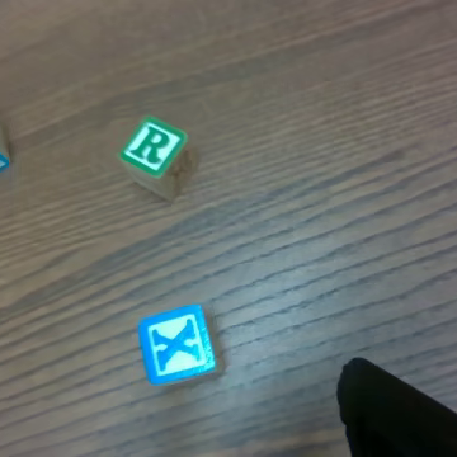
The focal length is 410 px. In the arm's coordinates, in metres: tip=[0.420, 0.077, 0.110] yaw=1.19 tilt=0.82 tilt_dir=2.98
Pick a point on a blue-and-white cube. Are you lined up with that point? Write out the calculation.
Blue-and-white cube: at (173, 331)
Spot straight below the gripper: (222, 380)
Gap right in the picture ≈ -0.018 m
Gap up in the picture ≈ 0.020 m
Picture right, in the arm's axes = (cos(yaw), sin(yaw)) = (cos(1.19), sin(1.19)) = (0.372, 0.928)
Picture up, in the arm's axes = (-sin(yaw), cos(yaw)) = (-0.928, 0.372)
Move = gap right × picture right + gap up × picture up = -0.018 × (0.372, 0.928) + 0.020 × (-0.928, 0.372) = (-0.025, -0.009) m
Goal = tip + move = (0.420, 0.077) + (-0.025, -0.009) = (0.395, 0.068) m
Length of the move = √((-0.025)² + (-0.009)²) = 0.027 m
Lined up (within 0.02 m)? 0.027 ≥ 0.02, so no
